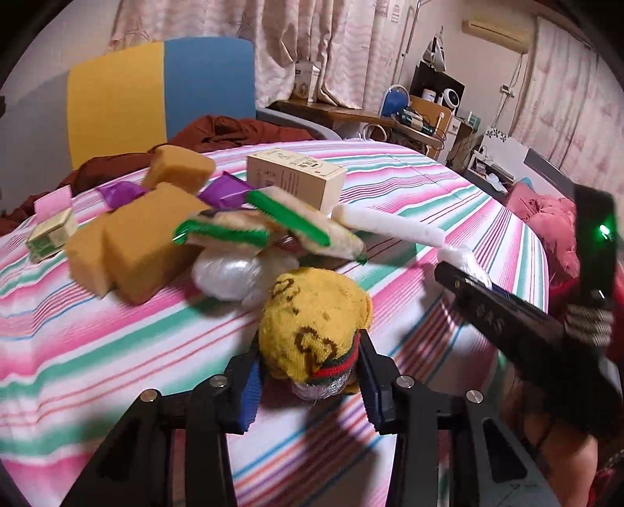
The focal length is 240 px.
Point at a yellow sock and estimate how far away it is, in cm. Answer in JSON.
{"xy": [316, 323], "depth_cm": 8.7}
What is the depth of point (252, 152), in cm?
36.7
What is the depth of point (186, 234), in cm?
12.1
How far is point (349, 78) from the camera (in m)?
1.066
